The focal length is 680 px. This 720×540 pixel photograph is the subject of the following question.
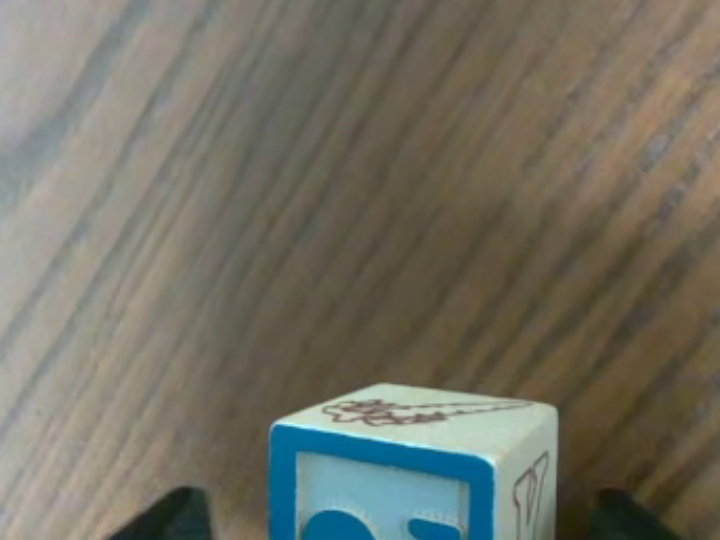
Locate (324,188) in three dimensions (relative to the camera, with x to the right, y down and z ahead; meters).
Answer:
(-0.006, -0.014, 0.116)

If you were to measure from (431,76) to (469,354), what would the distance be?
1.71 inches

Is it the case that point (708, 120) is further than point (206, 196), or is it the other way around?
point (206, 196)

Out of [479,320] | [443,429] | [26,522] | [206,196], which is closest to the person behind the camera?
[443,429]

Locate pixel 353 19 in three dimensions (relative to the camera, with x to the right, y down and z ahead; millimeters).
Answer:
(-1, -41, 113)

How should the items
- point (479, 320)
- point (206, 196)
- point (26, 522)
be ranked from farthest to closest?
point (26, 522) → point (206, 196) → point (479, 320)

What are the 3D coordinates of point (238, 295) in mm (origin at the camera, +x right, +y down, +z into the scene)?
(-22, 5, 125)

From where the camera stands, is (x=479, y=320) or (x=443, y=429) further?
(x=479, y=320)

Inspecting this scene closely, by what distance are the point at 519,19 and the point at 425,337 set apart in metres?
0.050

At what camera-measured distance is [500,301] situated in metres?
0.102

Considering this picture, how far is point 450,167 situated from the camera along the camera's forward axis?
0.345 feet

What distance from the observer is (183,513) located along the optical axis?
8.4 centimetres

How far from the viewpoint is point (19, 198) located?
15.4 cm

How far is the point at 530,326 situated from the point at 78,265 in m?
0.096

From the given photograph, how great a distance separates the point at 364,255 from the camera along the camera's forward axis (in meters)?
0.113

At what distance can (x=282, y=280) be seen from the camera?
4.75 inches

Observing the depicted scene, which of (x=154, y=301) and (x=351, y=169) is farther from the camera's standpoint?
(x=154, y=301)

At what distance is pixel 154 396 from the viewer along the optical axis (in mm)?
136

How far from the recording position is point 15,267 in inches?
6.09

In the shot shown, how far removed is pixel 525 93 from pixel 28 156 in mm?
110

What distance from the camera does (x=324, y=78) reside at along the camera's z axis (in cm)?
11.6

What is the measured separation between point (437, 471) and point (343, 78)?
0.068m

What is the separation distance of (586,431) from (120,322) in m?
0.093
